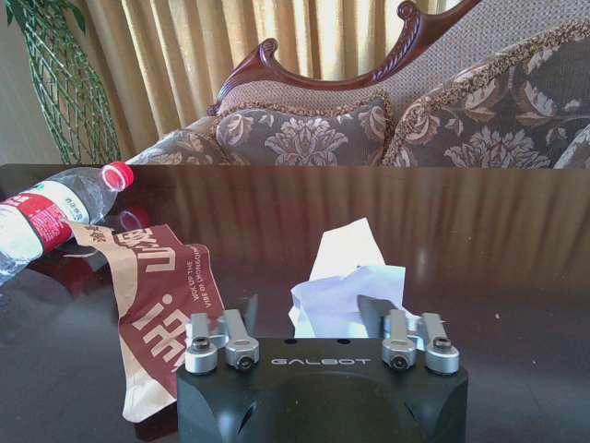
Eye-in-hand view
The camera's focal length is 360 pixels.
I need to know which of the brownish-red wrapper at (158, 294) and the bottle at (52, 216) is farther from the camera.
bottle

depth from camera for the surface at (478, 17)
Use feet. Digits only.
4.2

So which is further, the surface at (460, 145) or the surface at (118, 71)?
surface at (118, 71)

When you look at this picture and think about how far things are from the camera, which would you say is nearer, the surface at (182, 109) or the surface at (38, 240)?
surface at (38, 240)

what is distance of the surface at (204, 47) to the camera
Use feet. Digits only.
7.1

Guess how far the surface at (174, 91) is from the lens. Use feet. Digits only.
7.6

